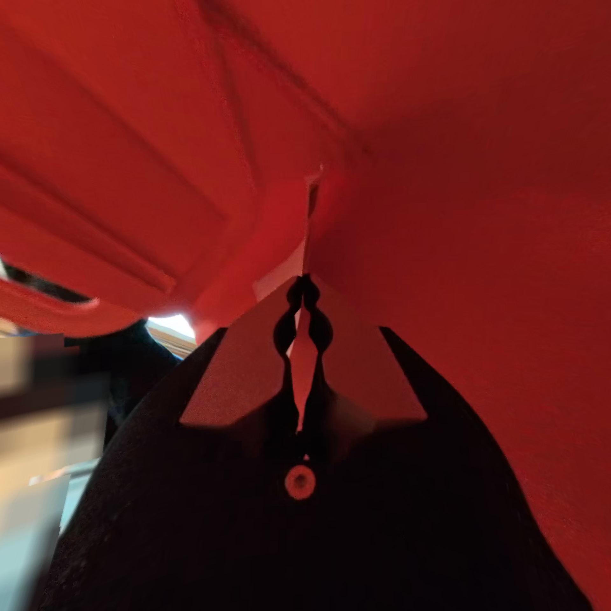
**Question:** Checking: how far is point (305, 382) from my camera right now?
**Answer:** approximately 174 millimeters

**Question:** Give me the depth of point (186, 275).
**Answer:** approximately 241 millimeters

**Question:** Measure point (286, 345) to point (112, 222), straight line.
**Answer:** approximately 180 millimeters

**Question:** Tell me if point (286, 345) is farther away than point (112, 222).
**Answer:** no

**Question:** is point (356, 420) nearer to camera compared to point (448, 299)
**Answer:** yes

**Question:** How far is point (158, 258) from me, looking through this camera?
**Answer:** approximately 219 millimeters

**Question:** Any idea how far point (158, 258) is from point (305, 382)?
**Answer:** approximately 163 millimeters

